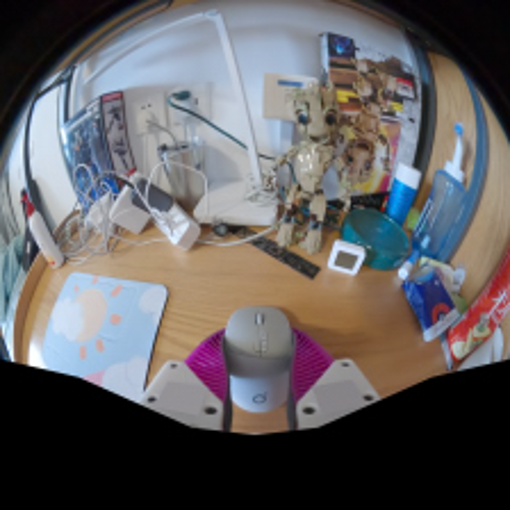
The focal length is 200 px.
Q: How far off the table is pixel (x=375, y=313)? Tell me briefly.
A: It's 0.000 m up.
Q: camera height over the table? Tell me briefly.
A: It's 0.201 m up.
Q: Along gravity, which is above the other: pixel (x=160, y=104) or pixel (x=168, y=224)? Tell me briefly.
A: It's pixel (x=160, y=104).
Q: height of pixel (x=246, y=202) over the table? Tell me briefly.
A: Its height is 0.026 m.
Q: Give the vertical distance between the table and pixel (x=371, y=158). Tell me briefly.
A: It's 0.122 m up.
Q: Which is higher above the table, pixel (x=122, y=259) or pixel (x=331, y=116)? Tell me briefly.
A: It's pixel (x=331, y=116).
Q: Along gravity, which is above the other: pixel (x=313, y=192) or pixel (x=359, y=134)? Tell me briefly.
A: It's pixel (x=359, y=134).
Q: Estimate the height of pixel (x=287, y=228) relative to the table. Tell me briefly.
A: Its height is 0.030 m.
